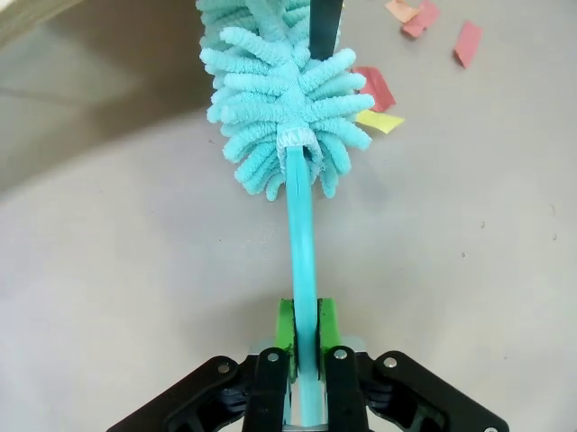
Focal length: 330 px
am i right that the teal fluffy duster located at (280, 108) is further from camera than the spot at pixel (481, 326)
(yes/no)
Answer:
No.
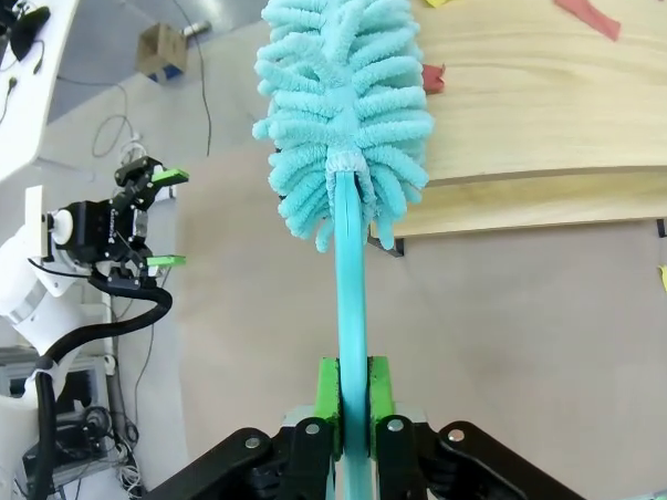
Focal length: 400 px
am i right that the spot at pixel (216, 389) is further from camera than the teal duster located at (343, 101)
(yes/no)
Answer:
Yes.
